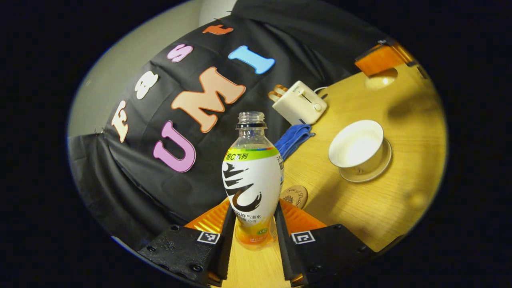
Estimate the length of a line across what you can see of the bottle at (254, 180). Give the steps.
True size ≈ 5.0 cm
Edge pixels: (223, 180), (283, 180)
Size in the image = 283 - 223 = 60 px
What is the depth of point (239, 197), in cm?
9.5
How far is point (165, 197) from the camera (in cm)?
60.6
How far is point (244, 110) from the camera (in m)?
0.66
